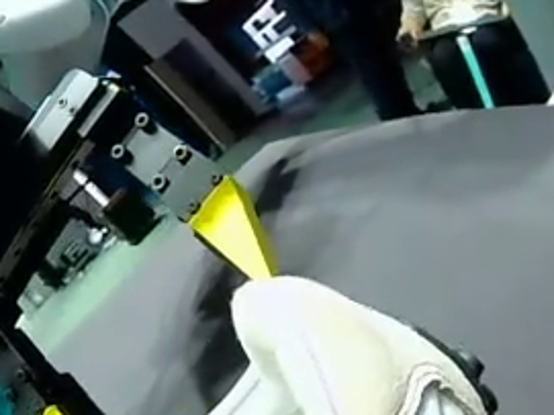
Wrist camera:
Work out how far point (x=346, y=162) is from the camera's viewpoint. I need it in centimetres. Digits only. 50.2
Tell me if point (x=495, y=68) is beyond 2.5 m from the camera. No.
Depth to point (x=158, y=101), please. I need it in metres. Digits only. 5.728
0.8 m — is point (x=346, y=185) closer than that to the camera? Yes.
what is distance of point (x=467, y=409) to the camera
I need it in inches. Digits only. 3.1
